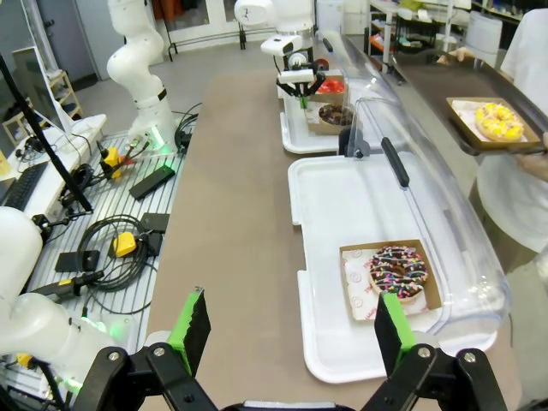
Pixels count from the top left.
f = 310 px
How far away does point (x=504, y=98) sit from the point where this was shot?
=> About 474 millimetres.
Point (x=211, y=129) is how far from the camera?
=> About 833 millimetres.
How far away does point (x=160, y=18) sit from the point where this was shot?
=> About 3405 millimetres.
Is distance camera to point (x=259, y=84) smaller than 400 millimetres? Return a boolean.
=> False
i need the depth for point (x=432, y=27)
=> About 2632 millimetres.
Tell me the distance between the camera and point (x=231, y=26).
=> About 3860 millimetres.
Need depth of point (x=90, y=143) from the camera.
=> About 1069 millimetres.
